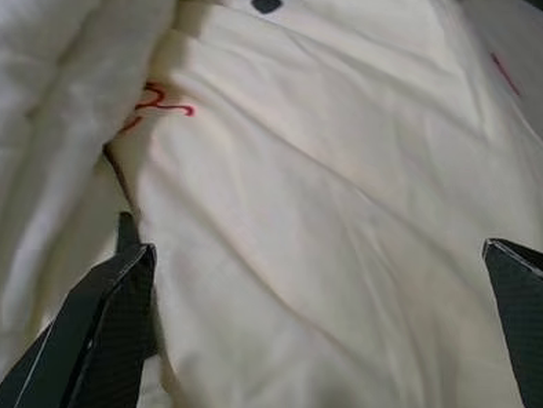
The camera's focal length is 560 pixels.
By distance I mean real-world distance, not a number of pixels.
d(the spot at pixel 19,269, the spot at pixel 177,75): 135 mm
d(the spot at pixel 389,310, the spot at pixel 523,120): 116 mm
d(the spot at pixel 332,251, the spot at pixel 521,200): 85 mm
the spot at pixel 19,269 distance to camera: 185 mm
viewer distance to the spot at pixel 188,105: 271 mm
excess range of the spot at pixel 177,75 relative to the spot at pixel 389,310: 69 mm
the spot at pixel 332,251 camera distance: 220 mm
the spot at pixel 523,120 depth estimate: 260 mm
